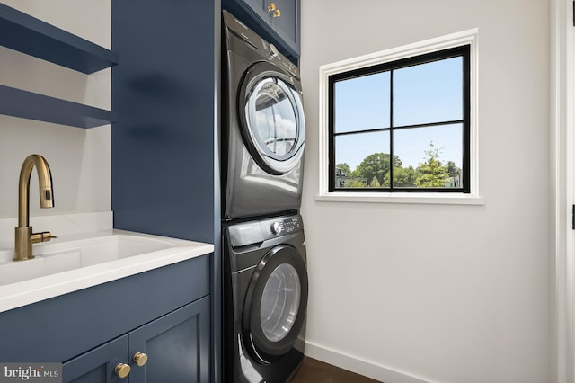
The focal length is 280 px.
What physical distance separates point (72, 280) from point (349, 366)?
1.64 metres

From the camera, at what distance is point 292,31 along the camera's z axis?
6.10 feet

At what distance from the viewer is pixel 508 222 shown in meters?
1.37

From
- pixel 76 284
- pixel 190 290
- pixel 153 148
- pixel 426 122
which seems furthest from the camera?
pixel 426 122

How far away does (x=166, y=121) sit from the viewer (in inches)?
51.9

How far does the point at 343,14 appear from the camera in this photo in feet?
5.94

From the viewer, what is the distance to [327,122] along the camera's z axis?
1.94 metres

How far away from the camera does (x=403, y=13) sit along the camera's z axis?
5.31 feet

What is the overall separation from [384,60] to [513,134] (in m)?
0.81

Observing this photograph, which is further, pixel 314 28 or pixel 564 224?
pixel 314 28

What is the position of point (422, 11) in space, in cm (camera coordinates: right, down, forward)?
(74, -99, 157)

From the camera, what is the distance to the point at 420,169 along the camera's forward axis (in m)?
1.70

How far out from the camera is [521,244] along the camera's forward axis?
4.41ft

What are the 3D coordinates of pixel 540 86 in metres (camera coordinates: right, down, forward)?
(1.15, -0.48, 1.29)

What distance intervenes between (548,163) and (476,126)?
34cm

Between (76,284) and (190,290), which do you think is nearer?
(76,284)

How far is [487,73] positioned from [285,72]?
103cm

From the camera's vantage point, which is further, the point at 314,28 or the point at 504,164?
the point at 314,28

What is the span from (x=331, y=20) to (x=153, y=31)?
1.11m

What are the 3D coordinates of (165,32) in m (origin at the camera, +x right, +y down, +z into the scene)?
(-0.56, -0.72, 1.30)

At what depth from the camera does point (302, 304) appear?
1.70 m

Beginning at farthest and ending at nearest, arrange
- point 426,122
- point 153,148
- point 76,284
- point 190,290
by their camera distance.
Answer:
point 426,122, point 153,148, point 190,290, point 76,284

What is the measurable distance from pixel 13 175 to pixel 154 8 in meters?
0.98
